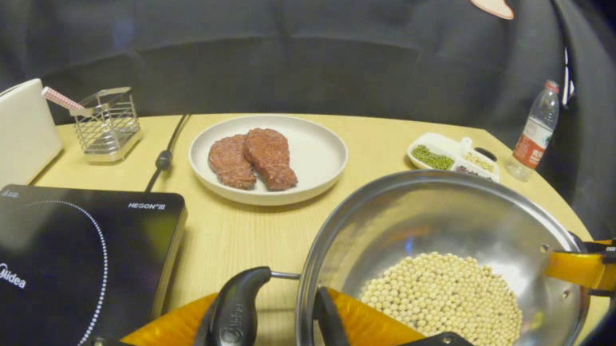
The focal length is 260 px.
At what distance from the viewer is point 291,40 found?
45.9 centimetres

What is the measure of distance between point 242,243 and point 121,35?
0.54 metres

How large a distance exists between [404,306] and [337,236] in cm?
10.3

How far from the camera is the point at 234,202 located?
0.29m

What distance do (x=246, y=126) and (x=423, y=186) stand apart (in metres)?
0.31

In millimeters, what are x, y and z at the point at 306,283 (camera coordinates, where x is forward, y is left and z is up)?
(130, -1, -70)

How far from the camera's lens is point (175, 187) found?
29.5cm

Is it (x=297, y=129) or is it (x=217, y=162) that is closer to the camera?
(x=217, y=162)

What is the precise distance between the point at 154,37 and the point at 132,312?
55.1cm

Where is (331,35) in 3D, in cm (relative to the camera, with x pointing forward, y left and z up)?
(46.3, -5.9, 32.6)

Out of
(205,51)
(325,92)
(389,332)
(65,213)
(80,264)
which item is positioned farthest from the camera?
(325,92)

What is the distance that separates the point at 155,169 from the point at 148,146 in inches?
3.37

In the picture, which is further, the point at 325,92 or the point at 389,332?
the point at 325,92

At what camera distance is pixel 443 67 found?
52.2 cm

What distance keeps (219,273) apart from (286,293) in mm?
64

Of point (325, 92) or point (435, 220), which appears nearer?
point (435, 220)

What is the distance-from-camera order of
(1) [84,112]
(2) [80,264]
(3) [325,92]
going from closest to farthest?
1. (2) [80,264]
2. (1) [84,112]
3. (3) [325,92]

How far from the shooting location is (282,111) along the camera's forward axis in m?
0.55

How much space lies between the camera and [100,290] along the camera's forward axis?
11.0 centimetres

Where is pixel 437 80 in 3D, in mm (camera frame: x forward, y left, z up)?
(542, -332, 259)

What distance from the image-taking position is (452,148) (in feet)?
1.40

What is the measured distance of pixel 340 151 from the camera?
36.1cm

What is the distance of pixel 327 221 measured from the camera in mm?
165
